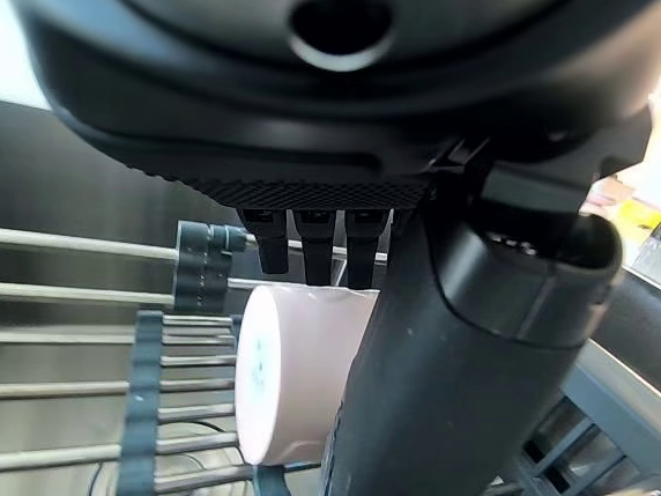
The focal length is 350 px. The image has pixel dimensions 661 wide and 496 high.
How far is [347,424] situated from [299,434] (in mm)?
58

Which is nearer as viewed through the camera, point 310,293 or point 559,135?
point 559,135

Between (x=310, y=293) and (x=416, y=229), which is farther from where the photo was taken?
(x=310, y=293)

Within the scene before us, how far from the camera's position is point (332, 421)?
12.8cm

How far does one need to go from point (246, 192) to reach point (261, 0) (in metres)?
0.05

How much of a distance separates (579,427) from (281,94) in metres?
0.22

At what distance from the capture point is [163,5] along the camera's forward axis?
3.9 cm

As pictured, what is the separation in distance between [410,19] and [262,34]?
0.02 meters

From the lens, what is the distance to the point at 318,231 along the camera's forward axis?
13.5 cm

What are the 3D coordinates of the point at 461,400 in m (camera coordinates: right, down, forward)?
(0.023, 0.027, 0.059)

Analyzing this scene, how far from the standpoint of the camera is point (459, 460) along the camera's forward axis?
0.211 feet

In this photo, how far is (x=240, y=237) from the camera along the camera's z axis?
0.20 meters

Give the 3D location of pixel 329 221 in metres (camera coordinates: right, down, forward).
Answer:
(0.000, -0.010, 0.128)

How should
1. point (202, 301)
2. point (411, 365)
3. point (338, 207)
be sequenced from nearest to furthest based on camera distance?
1. point (411, 365)
2. point (338, 207)
3. point (202, 301)

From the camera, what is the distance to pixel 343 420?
85mm

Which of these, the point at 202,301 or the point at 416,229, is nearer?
the point at 416,229

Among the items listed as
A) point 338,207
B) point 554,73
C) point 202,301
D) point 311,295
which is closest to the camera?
point 554,73

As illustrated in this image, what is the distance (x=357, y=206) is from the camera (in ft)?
0.30

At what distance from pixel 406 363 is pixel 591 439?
0.18m

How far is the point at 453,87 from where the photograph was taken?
44mm

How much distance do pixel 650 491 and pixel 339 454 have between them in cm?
14.8

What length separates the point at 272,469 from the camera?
148 mm

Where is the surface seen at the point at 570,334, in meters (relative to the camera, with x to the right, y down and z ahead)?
(0.037, 0.013, 0.052)
